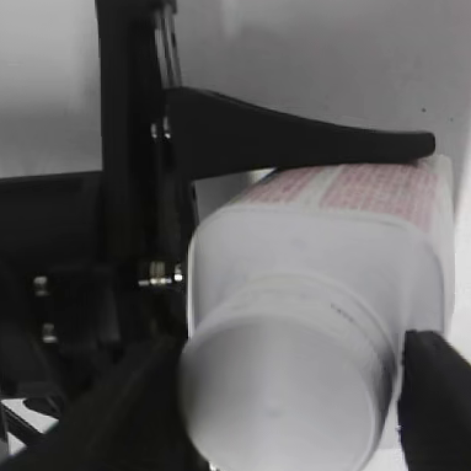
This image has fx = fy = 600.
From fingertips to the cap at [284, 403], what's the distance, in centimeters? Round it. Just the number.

2

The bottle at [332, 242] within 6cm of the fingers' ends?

yes

